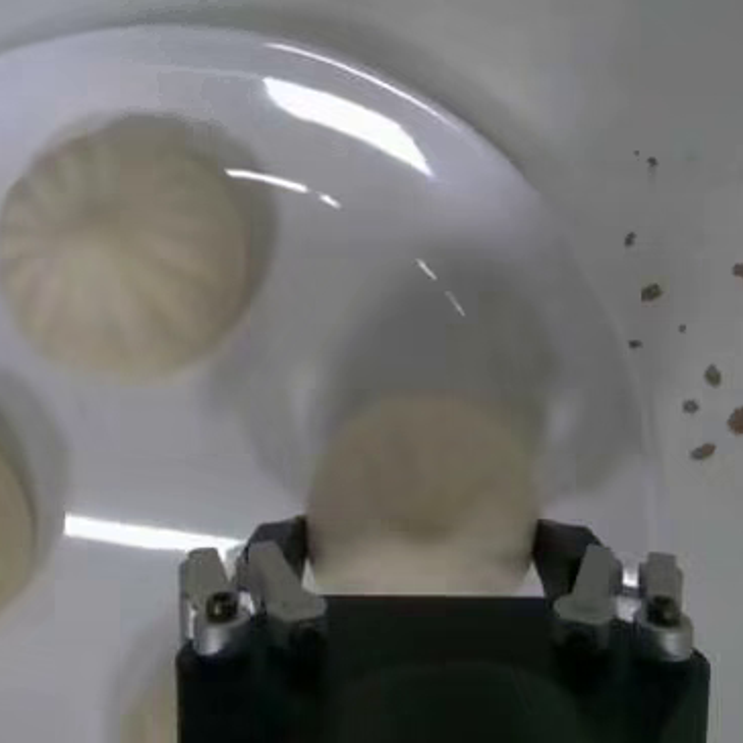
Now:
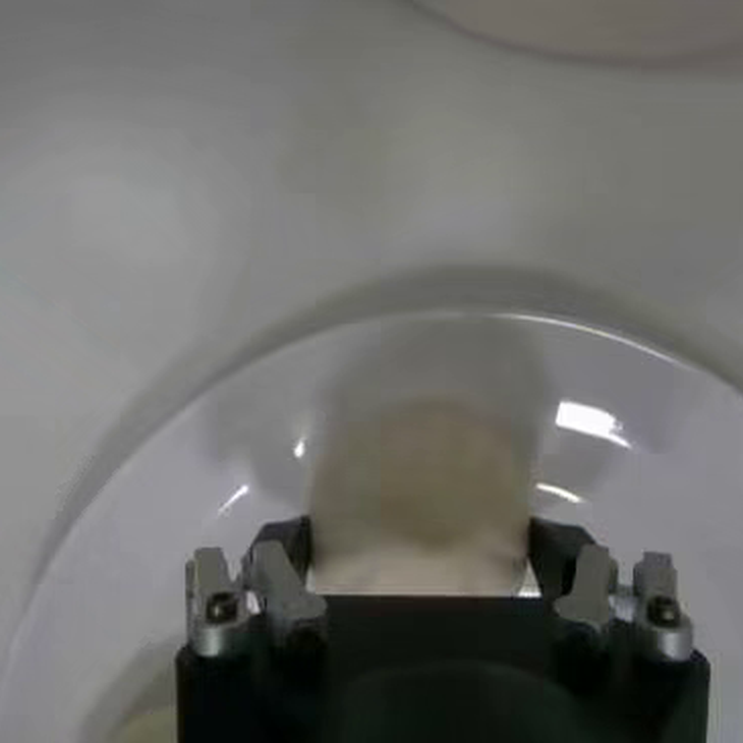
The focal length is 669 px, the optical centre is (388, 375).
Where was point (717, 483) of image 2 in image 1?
[457, 233]
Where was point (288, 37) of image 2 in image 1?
out of view
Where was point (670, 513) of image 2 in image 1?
[413, 265]
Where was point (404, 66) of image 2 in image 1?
out of view
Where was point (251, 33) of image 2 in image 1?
out of view
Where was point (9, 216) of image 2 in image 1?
out of view
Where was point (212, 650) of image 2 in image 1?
on the gripper
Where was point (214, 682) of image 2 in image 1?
on the gripper
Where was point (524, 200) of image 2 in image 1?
out of view
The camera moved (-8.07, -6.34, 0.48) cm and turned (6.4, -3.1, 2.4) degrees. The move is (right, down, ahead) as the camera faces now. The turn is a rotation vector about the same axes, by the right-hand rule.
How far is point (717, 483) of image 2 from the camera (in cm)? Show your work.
Match in image 1: (457, 233)
Lens distortion: small
Corrected for the turn = (457, 233) rotated by (-6.4, 3.1, -2.4) degrees = (488, 305)
Disparity in x = 488 − 717 = -229 px
Pixels from centre = 488 − 388 = 100 px
Depth = (focal length × move right − pixels from centre × move ahead) / disparity = (669 × (-8.07) − 100 × 0.48) / (-229) = (-5398.83 − 48) / (-229) = -5446.83 / (-229) = 23.8 cm
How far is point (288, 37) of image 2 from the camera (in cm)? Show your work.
Match in image 1: out of view, so can't triangulate
Estimated depth ≈ 26.9 cm
